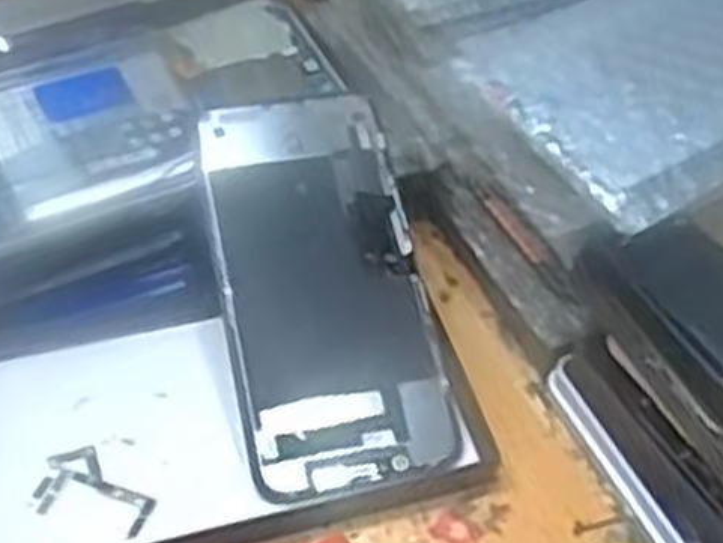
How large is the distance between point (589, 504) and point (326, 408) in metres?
0.094

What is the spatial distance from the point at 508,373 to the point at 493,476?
45mm

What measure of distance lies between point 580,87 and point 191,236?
0.495 ft

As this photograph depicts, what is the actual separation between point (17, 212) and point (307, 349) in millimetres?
111

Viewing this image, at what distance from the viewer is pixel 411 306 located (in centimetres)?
41.6

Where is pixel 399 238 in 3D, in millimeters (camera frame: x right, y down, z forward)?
(14, -12, 421)

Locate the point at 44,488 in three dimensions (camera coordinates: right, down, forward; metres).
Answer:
(-0.102, 0.070, 0.391)

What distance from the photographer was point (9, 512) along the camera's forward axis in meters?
0.386

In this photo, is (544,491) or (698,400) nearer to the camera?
(698,400)

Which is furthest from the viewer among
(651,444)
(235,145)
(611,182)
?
(235,145)

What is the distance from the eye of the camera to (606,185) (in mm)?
347

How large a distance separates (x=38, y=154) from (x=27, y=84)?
35 millimetres

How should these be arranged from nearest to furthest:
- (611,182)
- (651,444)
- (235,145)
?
(611,182) → (651,444) → (235,145)

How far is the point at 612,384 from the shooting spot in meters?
0.401

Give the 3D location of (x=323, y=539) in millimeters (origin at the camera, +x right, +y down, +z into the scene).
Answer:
(-12, 85, 381)

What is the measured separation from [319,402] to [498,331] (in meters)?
0.084

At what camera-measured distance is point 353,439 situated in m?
0.397

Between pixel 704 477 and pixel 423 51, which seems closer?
pixel 704 477

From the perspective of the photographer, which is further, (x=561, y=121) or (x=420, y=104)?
(x=420, y=104)

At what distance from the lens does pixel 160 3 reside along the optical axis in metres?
0.498

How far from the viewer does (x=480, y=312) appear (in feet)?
1.480

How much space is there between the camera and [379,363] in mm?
406

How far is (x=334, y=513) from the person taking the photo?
388 mm
